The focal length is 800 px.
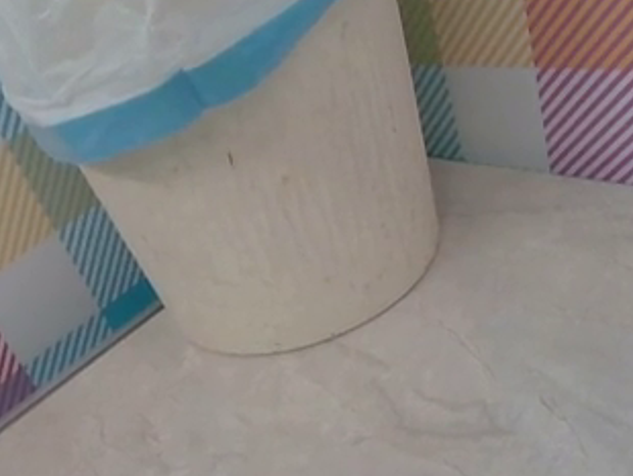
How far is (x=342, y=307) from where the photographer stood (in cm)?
53.6

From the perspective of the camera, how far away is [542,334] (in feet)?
1.618

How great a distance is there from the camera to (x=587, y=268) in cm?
53.2

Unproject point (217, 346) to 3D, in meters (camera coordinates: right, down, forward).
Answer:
(-0.072, 0.078, 0.572)

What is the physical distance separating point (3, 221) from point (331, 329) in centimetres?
29.7

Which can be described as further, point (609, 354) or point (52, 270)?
point (52, 270)

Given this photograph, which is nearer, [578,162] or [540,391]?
[540,391]

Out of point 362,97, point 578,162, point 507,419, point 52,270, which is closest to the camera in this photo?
point 507,419

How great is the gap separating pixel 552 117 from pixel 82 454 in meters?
0.425

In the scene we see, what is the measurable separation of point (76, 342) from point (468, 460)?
1.362 ft

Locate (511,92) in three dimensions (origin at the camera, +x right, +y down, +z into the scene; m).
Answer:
(0.149, -0.110, 0.652)

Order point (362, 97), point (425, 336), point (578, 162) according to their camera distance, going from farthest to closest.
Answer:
point (578, 162) > point (425, 336) > point (362, 97)

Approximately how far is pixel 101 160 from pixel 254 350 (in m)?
0.173

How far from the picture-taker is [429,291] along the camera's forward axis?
563 mm

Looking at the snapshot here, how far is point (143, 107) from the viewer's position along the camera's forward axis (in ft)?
1.363

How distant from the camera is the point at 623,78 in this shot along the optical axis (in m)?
0.578

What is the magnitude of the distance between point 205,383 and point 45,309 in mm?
211

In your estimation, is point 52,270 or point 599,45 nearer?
point 599,45

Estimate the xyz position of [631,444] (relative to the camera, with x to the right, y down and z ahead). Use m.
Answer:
(0.155, 0.103, 0.403)

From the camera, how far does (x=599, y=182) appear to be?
2.004ft

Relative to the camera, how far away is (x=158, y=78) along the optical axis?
407 mm

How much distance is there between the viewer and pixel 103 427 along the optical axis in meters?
0.544

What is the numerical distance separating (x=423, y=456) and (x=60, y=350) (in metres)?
0.394
